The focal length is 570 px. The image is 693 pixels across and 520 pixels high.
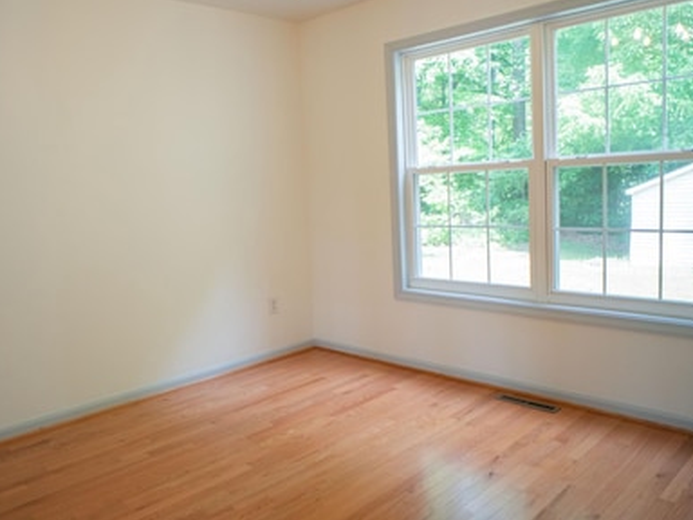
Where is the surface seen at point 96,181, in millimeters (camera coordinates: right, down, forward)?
(-1497, -470, 3257)

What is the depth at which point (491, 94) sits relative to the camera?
11.9 feet

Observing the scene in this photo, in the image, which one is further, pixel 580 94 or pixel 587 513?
pixel 580 94

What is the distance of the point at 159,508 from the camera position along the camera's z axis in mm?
2359

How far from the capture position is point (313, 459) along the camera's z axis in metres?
2.80

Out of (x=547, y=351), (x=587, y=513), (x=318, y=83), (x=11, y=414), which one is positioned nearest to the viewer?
(x=587, y=513)

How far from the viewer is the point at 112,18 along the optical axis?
10.7 ft

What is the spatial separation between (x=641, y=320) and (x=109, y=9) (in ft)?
11.2

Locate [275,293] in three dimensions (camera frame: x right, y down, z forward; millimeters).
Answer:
(-562, 254, 4397)

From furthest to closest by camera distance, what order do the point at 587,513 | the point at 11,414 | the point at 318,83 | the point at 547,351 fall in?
the point at 318,83
the point at 547,351
the point at 11,414
the point at 587,513

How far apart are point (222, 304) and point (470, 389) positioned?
1731mm

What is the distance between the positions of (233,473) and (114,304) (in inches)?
53.9

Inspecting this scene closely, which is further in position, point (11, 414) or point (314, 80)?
point (314, 80)

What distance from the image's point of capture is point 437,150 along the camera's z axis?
3.93 meters

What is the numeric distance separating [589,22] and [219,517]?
121 inches

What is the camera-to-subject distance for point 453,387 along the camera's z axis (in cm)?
378

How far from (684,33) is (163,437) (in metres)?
3.31

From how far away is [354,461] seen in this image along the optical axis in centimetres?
278

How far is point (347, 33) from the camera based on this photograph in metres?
4.12

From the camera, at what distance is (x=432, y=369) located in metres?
4.04

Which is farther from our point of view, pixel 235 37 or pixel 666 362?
pixel 235 37

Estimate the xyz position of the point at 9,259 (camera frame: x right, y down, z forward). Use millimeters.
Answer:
(-1837, -3, 2926)

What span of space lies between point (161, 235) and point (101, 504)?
1.74m
